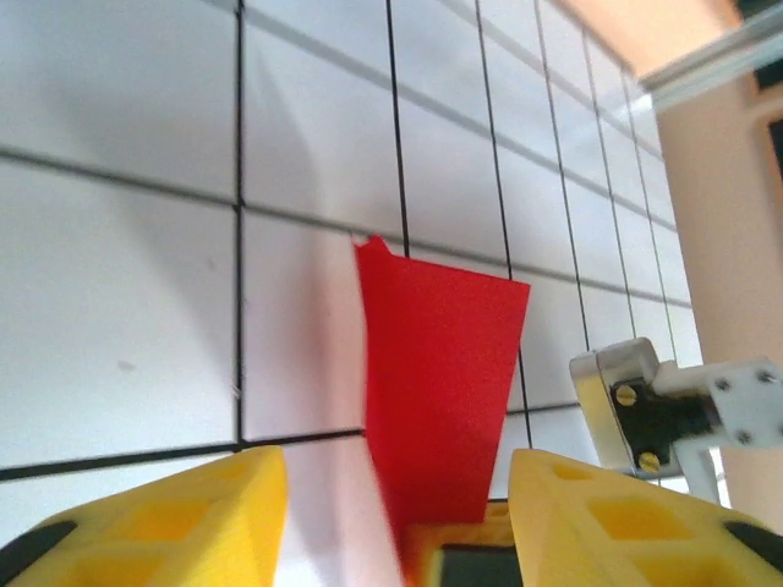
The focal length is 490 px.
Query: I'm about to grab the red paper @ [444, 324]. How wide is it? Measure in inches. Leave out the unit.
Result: 2.2
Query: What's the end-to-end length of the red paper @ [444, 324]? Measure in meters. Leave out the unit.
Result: 0.099
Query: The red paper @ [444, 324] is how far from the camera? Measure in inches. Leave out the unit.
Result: 7.1
